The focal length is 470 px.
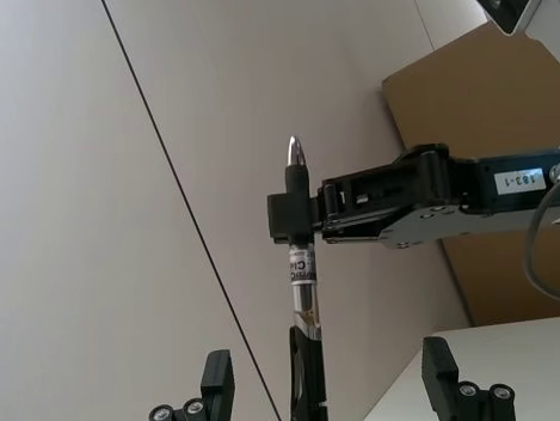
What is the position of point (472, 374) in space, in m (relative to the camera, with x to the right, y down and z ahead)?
(0.299, 0.255, 0.715)

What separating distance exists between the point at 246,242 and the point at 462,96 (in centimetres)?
53.5

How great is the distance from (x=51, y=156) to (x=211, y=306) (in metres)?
0.246

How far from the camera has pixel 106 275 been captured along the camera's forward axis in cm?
50.6

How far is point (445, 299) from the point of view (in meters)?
0.975

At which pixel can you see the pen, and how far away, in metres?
(303, 342), 0.202 metres

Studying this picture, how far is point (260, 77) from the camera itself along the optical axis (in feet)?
2.463

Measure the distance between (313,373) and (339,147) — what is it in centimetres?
68.7

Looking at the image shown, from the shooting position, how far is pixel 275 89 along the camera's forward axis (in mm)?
767

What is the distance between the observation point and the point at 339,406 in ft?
2.241

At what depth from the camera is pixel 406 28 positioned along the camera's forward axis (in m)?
1.201

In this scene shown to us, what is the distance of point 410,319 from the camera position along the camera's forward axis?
2.837 feet

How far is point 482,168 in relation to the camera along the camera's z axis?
0.660 feet

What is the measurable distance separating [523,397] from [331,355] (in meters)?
0.267

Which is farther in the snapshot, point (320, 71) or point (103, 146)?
point (320, 71)

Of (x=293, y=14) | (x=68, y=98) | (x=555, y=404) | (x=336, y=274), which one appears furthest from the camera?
(x=293, y=14)

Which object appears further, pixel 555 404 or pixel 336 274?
pixel 336 274

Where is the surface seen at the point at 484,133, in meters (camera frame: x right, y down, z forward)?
(0.392, -0.148, 0.879)
